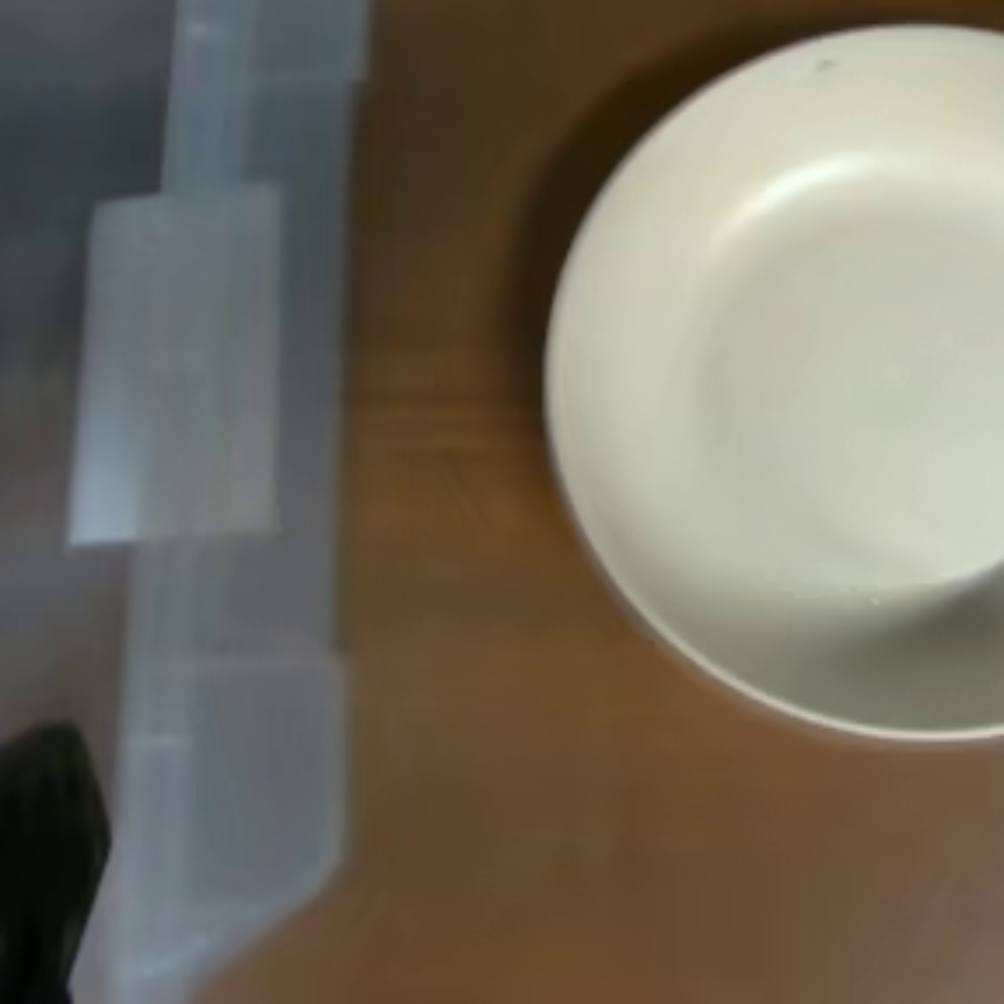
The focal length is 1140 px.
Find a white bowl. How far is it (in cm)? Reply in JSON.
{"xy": [921, 341], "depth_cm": 36.3}
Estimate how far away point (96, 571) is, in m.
0.378
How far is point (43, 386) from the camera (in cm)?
39.7
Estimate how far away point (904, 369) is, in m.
0.362
